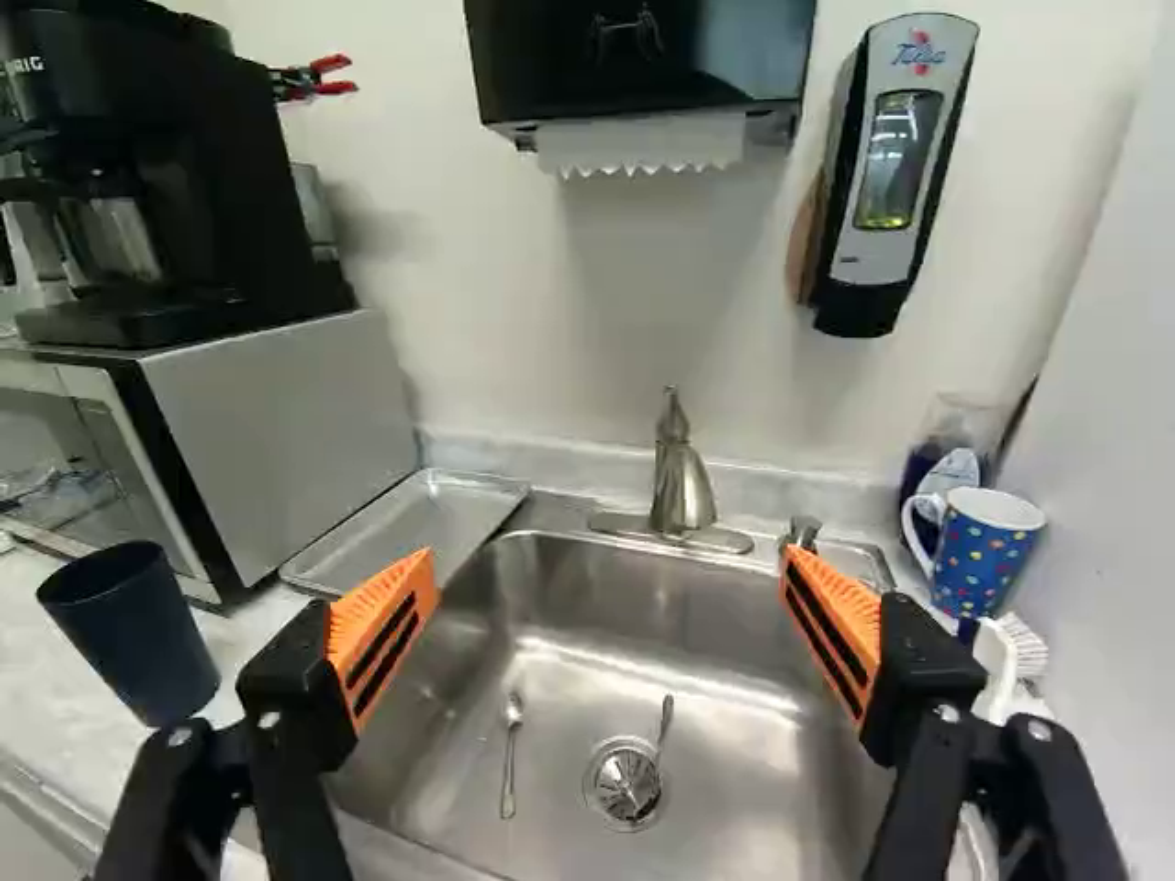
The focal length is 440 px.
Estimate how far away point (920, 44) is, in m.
0.389
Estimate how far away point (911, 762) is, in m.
0.094
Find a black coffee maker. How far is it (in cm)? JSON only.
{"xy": [149, 178], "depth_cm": 46.8}
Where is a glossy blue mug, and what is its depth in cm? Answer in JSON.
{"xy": [994, 527], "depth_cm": 46.1}
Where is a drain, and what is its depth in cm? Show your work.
Pixel: (621, 780)
Opposite edges: (584, 783), (661, 783)
Apparent size = 661 - 584 = 77 px
Physical size ≈ 10.1 cm
Distance from the camera = focal length · physical size / apparent size = 440 · 10.1 / 77 = 57.7 cm
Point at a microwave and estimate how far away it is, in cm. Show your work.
Pixel: (226, 450)
Opposite edges: (197, 346), (218, 604)
Apparent size = √((218 - 197)² + (604 - 346)²) = 259 px
Physical size ≈ 30.0 cm
Distance from the camera = focal length · physical size / apparent size = 440 · 30.0 / 259 = 51.0 cm
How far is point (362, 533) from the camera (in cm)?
68.9
